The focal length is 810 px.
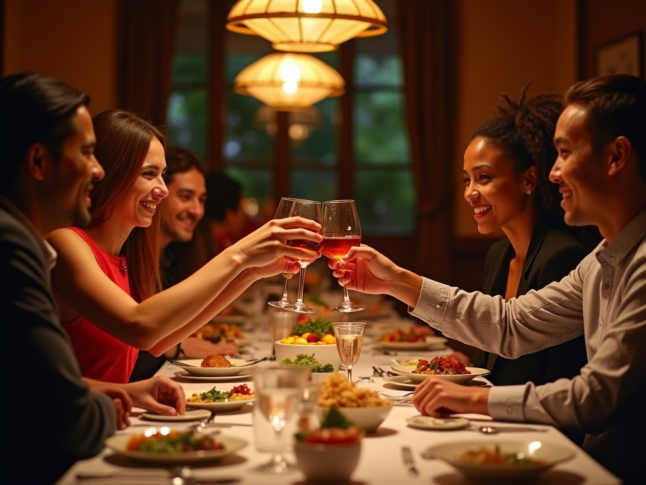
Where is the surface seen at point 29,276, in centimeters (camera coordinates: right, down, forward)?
(-60, 7, 166)

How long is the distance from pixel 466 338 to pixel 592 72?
5.06m

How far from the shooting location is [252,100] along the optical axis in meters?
8.49

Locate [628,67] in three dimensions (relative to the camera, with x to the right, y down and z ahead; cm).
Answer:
(228, -131, 607)

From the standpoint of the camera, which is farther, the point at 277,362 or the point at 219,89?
the point at 219,89

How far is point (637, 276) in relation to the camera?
6.21 ft

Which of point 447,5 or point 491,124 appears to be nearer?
point 491,124

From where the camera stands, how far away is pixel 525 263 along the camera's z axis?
9.20 feet

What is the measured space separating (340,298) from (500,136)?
9.88 feet

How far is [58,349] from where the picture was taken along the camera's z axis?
5.39 ft

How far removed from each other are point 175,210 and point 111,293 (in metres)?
2.10

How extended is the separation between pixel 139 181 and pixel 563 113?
52.4 inches

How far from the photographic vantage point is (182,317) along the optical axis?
219 centimetres

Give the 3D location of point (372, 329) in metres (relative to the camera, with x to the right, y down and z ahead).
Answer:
(0.25, 0.43, 4.03)

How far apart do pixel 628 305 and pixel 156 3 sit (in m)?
6.99

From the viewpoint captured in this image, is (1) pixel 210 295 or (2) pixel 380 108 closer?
(1) pixel 210 295

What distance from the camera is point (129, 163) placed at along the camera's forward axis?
2.59 meters

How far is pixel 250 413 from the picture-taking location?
204 centimetres

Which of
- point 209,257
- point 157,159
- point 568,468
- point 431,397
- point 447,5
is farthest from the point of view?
point 447,5

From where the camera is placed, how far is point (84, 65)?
8.11m

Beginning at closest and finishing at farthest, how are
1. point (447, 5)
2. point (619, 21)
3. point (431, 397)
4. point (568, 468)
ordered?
1. point (568, 468)
2. point (431, 397)
3. point (619, 21)
4. point (447, 5)

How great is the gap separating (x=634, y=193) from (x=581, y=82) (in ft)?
1.09

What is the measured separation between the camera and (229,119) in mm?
8461
